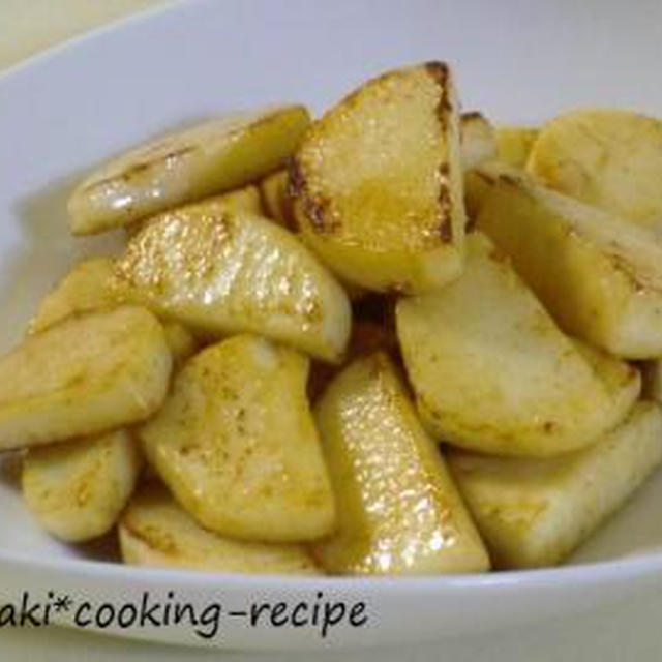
Based on the photo, the length of the pale yellow vegetable chunk at (187, 168) is estimated at 4.8 cm.
For the oval vegetable slice at (506, 365), the width is 2.7 cm.
The pale yellow vegetable chunk at (187, 168) appears at a camera distance of 39.5 cm.
The distance from the camera to the oval vegetable slice at (506, 365) is 35.9 cm.
A string stretched from the pale yellow vegetable chunk at (187, 168) to the oval vegetable slice at (506, 365) would measure 7.5 cm.
